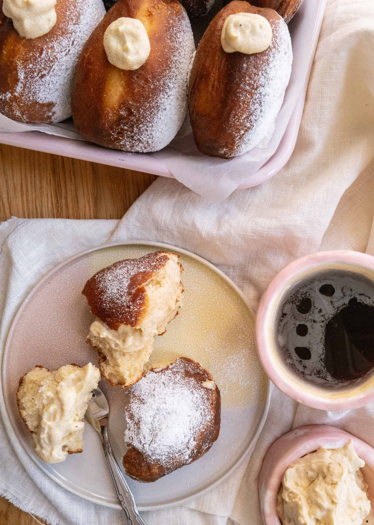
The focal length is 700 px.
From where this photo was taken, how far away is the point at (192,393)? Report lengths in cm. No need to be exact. 55
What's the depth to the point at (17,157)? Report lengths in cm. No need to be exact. 57
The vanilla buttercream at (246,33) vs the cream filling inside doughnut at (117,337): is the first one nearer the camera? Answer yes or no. Yes.
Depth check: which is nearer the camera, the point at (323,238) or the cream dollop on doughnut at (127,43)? cream dollop on doughnut at (127,43)
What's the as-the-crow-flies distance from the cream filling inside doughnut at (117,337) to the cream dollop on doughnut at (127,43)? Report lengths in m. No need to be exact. 0.21
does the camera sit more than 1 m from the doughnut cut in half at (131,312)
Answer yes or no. No.
